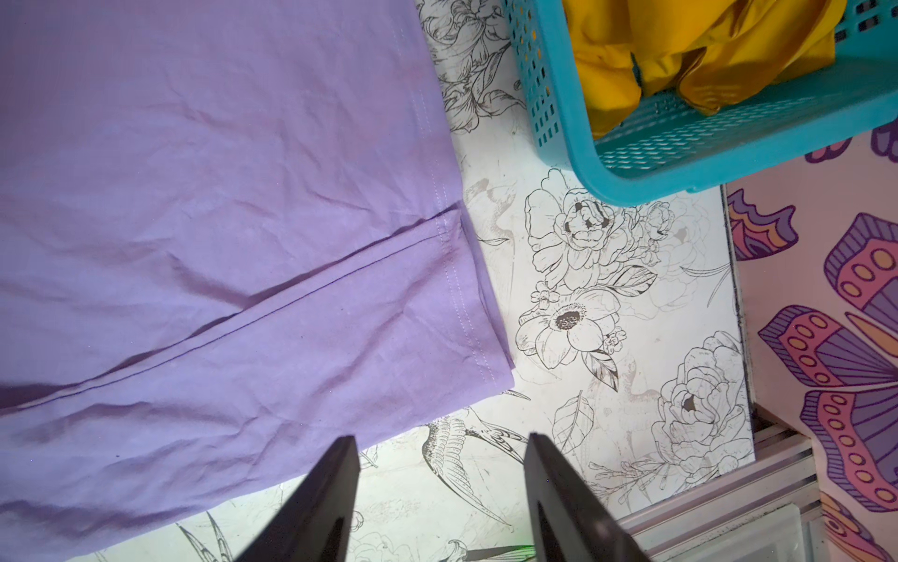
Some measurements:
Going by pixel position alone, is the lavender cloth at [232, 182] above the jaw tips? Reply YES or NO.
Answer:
YES
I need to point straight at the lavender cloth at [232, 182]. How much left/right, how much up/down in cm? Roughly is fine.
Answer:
Left by 15 centimeters, up by 4 centimeters
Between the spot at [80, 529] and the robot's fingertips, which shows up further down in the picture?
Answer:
The spot at [80, 529]
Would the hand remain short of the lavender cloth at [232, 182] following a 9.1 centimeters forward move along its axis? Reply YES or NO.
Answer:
YES
